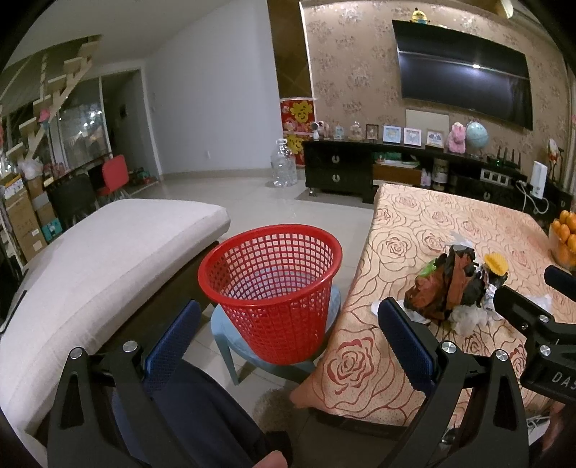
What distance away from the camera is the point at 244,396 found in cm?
51.7

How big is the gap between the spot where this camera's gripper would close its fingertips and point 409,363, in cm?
7.9

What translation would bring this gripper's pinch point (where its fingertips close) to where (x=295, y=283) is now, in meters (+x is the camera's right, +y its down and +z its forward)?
(0.014, 0.051, 0.300)

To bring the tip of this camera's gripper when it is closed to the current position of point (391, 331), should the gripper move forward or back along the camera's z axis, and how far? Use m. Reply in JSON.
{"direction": "back", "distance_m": 0.041}

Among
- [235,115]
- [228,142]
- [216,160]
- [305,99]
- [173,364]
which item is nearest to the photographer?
[173,364]

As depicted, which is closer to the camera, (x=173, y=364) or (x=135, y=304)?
(x=173, y=364)

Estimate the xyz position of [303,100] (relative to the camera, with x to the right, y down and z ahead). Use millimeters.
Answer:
(134, -1255, 1721)

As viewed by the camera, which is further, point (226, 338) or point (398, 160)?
point (398, 160)

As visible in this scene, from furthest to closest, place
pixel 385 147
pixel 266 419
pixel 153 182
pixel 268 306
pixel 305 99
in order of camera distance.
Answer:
pixel 153 182 → pixel 305 99 → pixel 385 147 → pixel 266 419 → pixel 268 306

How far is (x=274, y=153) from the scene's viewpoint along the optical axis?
6.320ft

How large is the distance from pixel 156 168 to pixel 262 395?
12.588 feet

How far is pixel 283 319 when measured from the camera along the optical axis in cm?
25.7

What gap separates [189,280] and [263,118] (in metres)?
1.98

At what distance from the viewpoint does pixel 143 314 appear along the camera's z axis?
431 mm

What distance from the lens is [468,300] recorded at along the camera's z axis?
209mm

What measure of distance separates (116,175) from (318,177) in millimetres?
2011

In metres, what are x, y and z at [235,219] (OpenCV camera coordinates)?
(-0.373, -0.145, 1.553)

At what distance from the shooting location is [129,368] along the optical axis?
50 mm

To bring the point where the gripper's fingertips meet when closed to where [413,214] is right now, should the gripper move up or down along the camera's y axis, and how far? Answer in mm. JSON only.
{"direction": "up", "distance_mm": 102}

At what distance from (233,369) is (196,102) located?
288.6 cm

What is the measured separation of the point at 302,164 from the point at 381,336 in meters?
2.04

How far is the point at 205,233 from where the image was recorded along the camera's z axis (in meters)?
0.57

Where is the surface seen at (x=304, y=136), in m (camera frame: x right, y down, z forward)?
(0.152, -0.957, 1.911)

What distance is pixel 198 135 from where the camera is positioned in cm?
251.4

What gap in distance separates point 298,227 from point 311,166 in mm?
1312

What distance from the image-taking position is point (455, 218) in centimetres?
48.7

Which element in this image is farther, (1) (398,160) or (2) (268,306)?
(1) (398,160)
